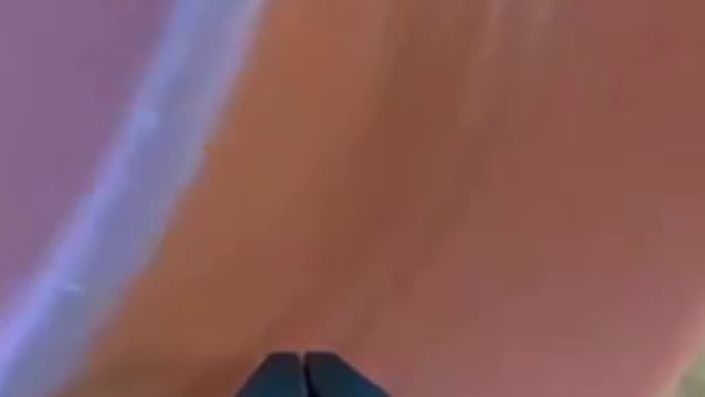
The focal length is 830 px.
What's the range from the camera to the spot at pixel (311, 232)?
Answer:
~13 centimetres
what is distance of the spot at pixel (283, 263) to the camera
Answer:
~13 centimetres
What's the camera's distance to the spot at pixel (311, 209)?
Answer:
~13 centimetres
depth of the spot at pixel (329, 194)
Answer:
~13 centimetres
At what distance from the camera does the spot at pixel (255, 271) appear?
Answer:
~13 centimetres
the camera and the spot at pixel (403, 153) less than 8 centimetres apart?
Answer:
no
